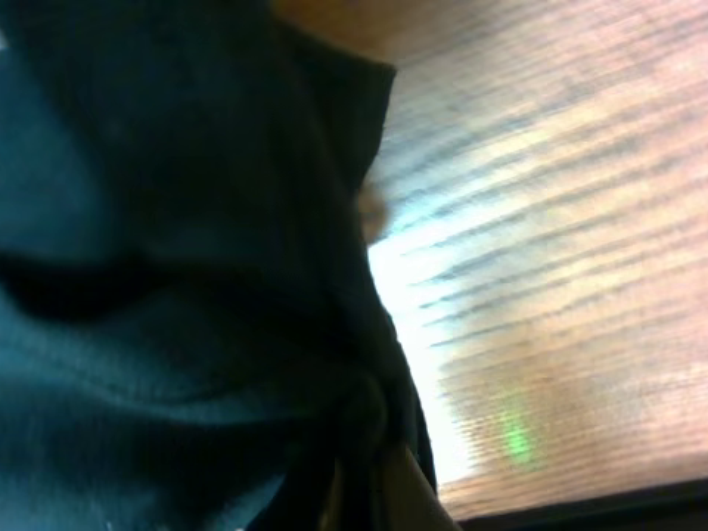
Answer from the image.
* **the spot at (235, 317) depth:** 0.13 meters.
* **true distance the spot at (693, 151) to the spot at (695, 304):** 0.06 meters.
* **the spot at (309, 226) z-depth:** 0.12 meters.
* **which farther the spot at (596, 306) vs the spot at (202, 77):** The spot at (596, 306).
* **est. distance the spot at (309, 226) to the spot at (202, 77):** 0.04 meters.
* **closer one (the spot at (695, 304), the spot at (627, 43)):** The spot at (627, 43).
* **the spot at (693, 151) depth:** 0.12 meters.
